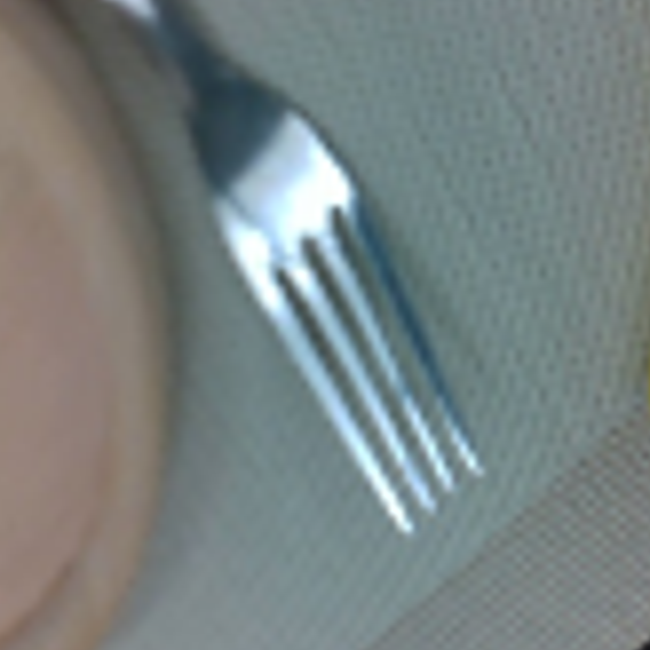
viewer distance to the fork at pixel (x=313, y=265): 180 mm
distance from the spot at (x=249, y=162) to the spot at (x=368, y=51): 26 mm
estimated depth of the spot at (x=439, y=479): 202 mm
